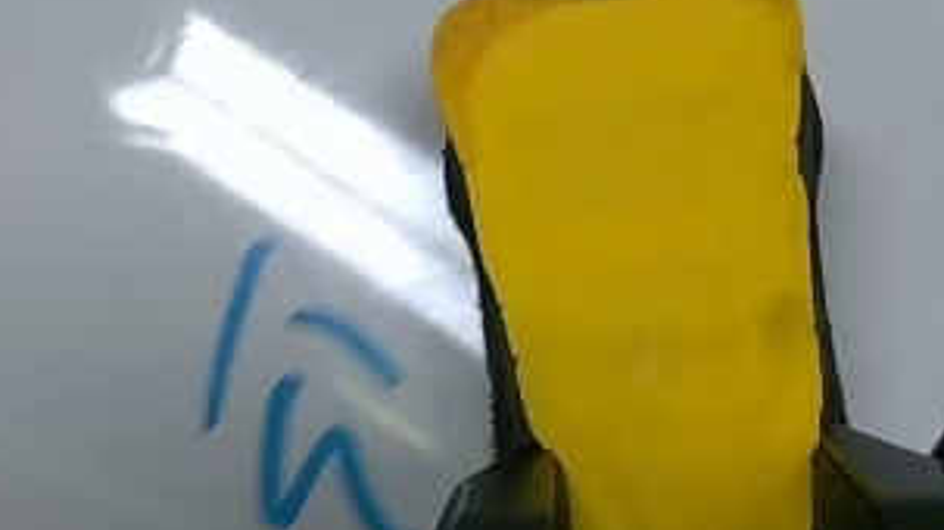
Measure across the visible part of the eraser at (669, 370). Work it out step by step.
Actual size ≈ 2.9 cm
Edges: (496, 394), (827, 350)
Size in the image = √((827 − 496)² + (394 − 350)²) = 334 px
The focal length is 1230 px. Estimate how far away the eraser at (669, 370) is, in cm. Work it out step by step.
Distance = focal length × actual size / size in the image = 1230 × 2.9 / 334 = 10.7 cm
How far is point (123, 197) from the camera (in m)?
0.139
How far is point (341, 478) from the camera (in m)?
0.131
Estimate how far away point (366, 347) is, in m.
0.134
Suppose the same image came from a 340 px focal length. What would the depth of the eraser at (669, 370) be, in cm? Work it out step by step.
Distance = focal length × actual size / size in the image = 340 × 2.9 / 334 = 3.0 cm
